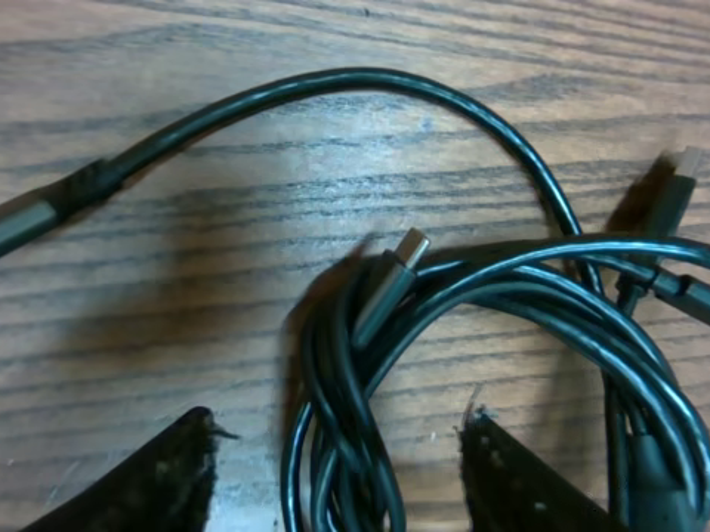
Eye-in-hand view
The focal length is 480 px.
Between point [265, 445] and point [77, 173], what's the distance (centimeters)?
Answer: Around 8.3 cm, point to point.
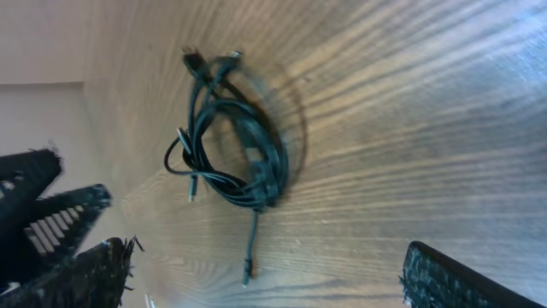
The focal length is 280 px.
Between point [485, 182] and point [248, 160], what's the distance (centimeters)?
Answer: Around 18.5 cm, point to point.
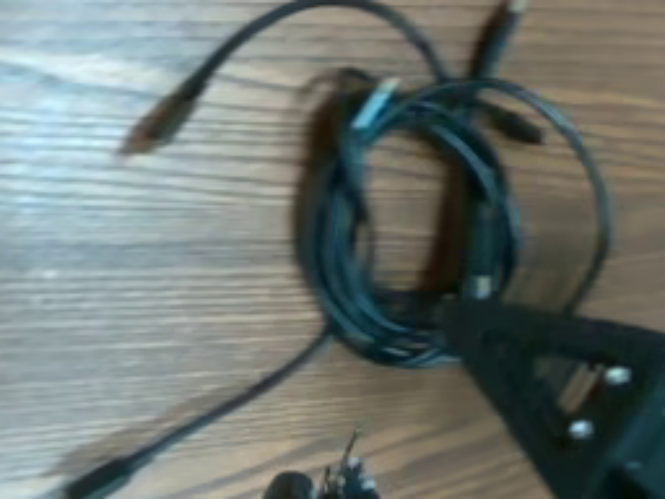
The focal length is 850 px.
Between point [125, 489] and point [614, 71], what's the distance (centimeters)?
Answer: Around 31.6 cm, point to point.
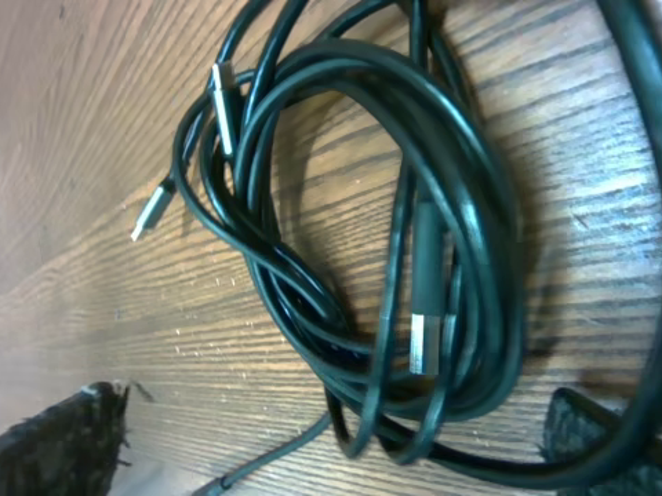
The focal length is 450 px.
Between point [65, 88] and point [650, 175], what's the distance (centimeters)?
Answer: Around 36.4 cm, point to point.
